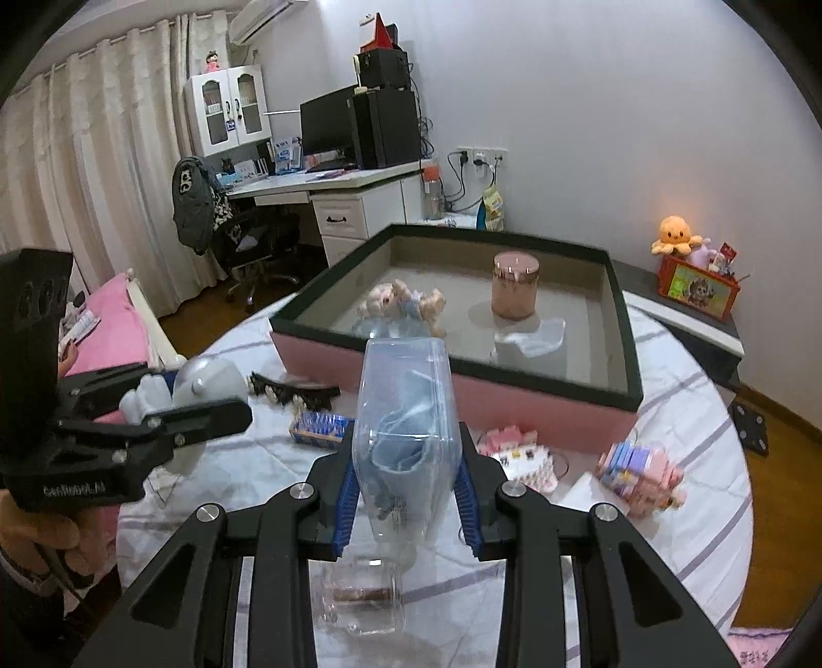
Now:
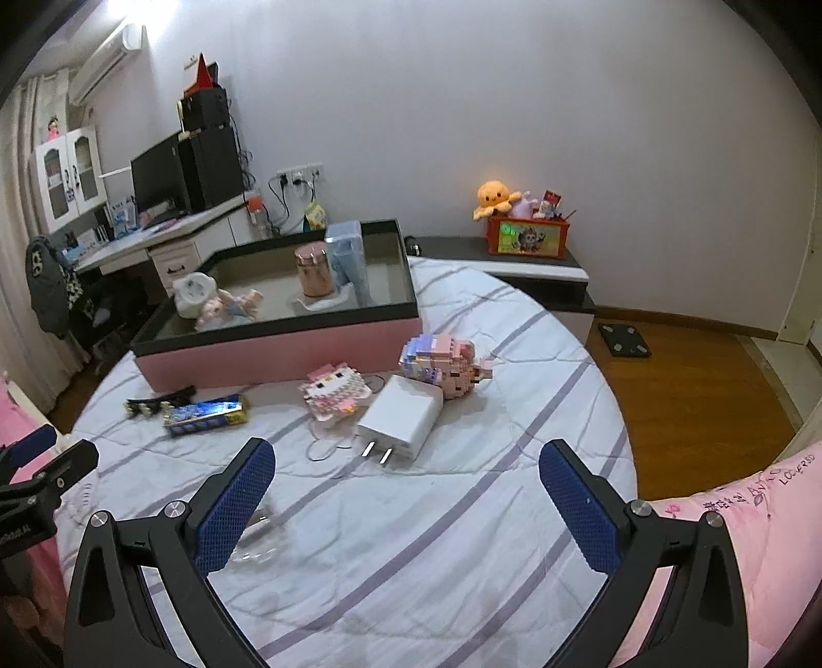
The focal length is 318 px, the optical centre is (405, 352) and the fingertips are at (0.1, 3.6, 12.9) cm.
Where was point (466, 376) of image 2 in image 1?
[658, 504]
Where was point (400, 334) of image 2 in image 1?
[608, 425]
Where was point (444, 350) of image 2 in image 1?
[656, 475]
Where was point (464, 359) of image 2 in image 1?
[669, 489]
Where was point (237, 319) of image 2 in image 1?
[409, 322]
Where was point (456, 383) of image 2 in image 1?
[646, 508]
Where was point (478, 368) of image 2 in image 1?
[673, 499]
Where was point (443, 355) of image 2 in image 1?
[653, 481]
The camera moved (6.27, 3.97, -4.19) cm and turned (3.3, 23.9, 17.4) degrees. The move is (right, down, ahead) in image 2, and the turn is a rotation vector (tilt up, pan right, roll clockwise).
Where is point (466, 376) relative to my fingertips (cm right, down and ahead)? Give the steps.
Same point in image 1: (658, 504)
Lens distortion: too large to triangulate
Depth by eye ≈ 21.1 cm
Right of the camera = (x − centre x) × depth ÷ focal length = (466 − 405) × 21.1 ÷ 318 = 4.0 cm
Down from the camera = (y − centre y) × depth ÷ focal length = (376 − 352) × 21.1 ÷ 318 = 1.6 cm
From the fingertips = (right, down, depth) − fingertips = (4.0, 1.6, 21.1) − (0.1, 3.6, 12.9) = (3.9, -2.0, 8.2) cm
Between the fingers? no
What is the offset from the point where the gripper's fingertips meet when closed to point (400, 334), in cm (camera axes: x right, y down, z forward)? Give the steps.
Same point in image 1: (608, 425)
Lens distortion: too large to triangulate
Depth by eye ≈ 24.1 cm
Right of the camera = (x − centre x) × depth ÷ focal length = (400 − 405) × 24.1 ÷ 318 = -0.4 cm
Down from the camera = (y − centre y) × depth ÷ focal length = (334 − 352) × 24.1 ÷ 318 = -1.4 cm
From the fingertips = (right, down, depth) − fingertips = (-0.4, -1.4, 24.1) − (0.1, 3.6, 12.9) = (-0.5, -5.0, 11.2) cm
Between the fingers? no
